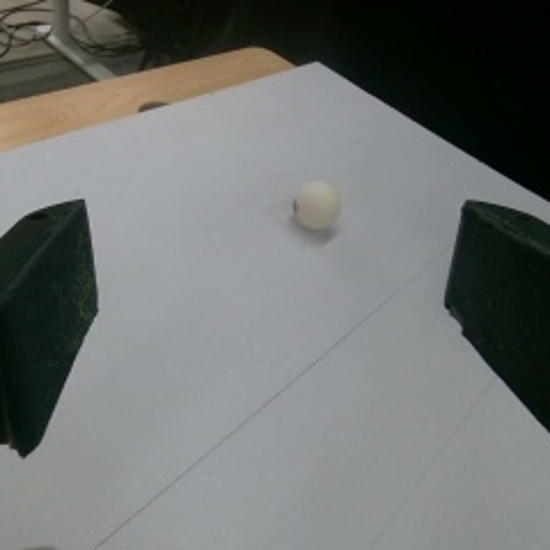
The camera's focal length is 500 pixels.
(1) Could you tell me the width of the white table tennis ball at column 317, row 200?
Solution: 0.037 meters.
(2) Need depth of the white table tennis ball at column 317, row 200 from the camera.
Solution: 0.397 meters.
